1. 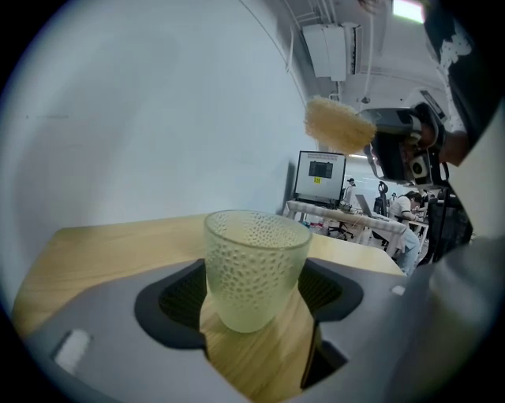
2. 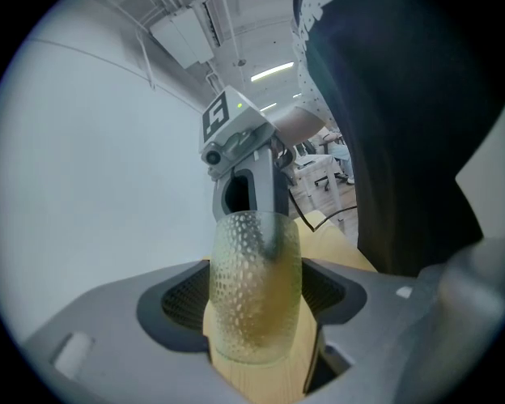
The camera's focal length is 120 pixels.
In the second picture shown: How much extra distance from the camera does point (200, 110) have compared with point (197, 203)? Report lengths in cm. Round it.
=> Point (200, 110) is farther by 88 cm.
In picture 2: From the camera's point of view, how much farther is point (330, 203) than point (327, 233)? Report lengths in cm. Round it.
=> The gap is 122 cm.
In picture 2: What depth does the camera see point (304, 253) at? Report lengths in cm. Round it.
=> I'd say 33 cm.
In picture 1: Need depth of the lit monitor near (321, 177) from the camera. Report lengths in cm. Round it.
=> Its depth is about 93 cm.
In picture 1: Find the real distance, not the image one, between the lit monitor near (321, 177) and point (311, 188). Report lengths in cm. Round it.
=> Somewhere around 13 cm.
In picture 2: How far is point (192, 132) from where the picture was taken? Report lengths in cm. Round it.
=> Roughly 110 cm from the viewpoint.
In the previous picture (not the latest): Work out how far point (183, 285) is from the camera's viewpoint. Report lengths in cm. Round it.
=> Somewhere near 7 cm.
